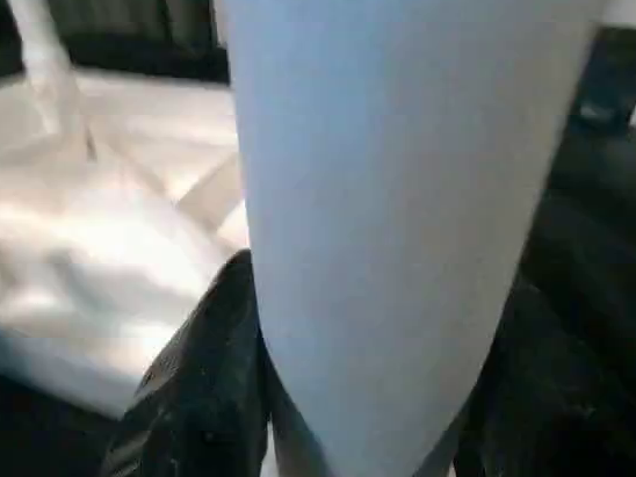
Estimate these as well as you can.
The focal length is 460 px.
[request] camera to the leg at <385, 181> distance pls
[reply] Around 52 millimetres.
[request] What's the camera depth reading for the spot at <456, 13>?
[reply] Around 43 millimetres.
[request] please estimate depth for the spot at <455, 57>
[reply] Around 45 millimetres.
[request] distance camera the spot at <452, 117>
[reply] Around 48 millimetres.
